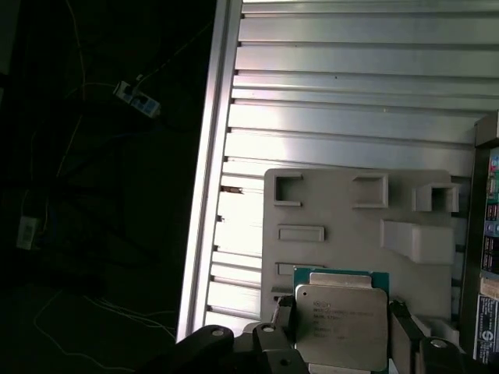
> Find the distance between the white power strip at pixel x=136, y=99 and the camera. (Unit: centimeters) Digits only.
124.6
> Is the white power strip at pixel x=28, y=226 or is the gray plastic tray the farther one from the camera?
white power strip
